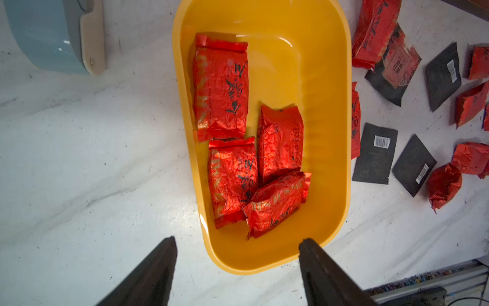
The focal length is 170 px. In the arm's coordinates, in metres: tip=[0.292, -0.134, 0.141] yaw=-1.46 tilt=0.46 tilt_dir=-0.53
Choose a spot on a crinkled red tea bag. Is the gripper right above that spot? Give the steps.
Crinkled red tea bag: at (281, 125)
Spot straight below the gripper: (215, 189)
Offset right in the picture ≈ 0.079 m
Offset up in the picture ≈ 0.066 m
Picture right, in the arm's axes = (cos(yaw), sin(yaw)) = (cos(-1.46), sin(-1.46)) = (0.111, -0.994)
Picture up, in the arm's axes = (-sin(yaw), cos(yaw)) = (0.994, 0.111)
Move = offset right × picture right + offset up × picture up = 0.079 × (0.111, -0.994) + 0.066 × (0.994, 0.111) = (0.074, -0.071) m
Goal = tip + move = (0.292, -0.134) + (0.074, -0.071) = (0.366, -0.205) m
Length of the move = √(0.074² + (-0.071)²) = 0.103 m
Lined up (within 0.02 m)? 0.103 ≥ 0.02, so no
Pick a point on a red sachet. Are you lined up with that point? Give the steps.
Red sachet: at (221, 58)
Spot straight below the gripper: (215, 189)
Offset right in the picture ≈ 0.008 m
Offset up in the picture ≈ 0.128 m
Picture right, in the arm's axes = (cos(yaw), sin(yaw)) = (cos(-1.46), sin(-1.46)) = (0.111, -0.994)
Picture up, in the arm's axes = (-sin(yaw), cos(yaw)) = (0.994, 0.111)
Move = offset right × picture right + offset up × picture up = 0.008 × (0.111, -0.994) + 0.128 × (0.994, 0.111) = (0.128, 0.006) m
Goal = tip + move = (0.292, -0.134) + (0.128, 0.006) = (0.420, -0.128) m
Length of the move = √(0.128² + 0.006²) = 0.128 m
Lined up (within 0.02 m)? 0.128 ≥ 0.02, so no
